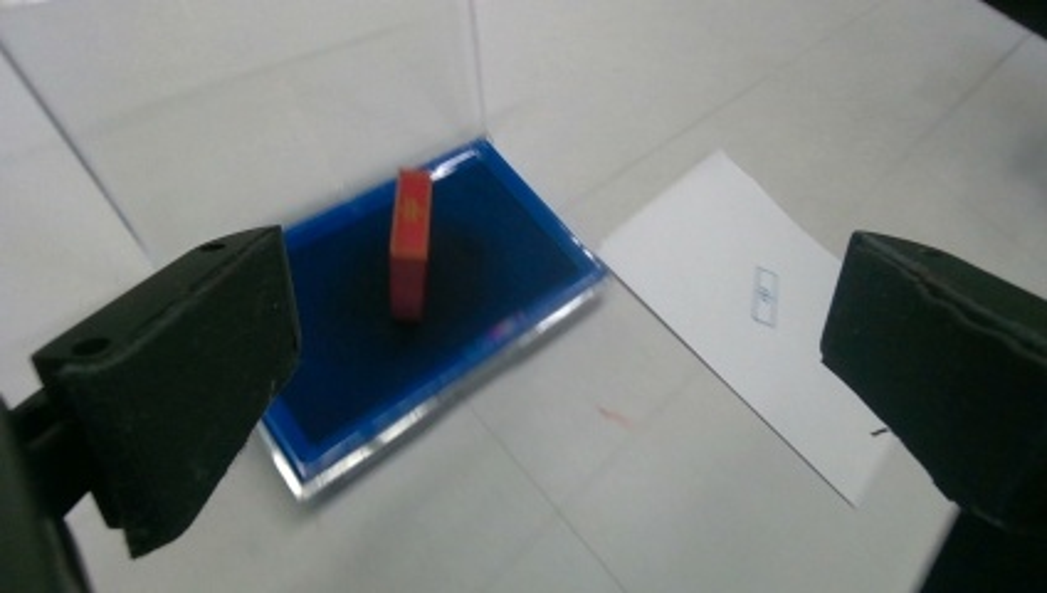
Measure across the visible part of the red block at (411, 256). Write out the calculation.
Real size ~ 5.0 cm
Opposite edges: (411, 169), (411, 319)
Apparent size = 319 - 169 = 150 px
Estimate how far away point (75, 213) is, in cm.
19.7
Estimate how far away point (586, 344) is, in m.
0.213
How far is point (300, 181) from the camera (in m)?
0.222
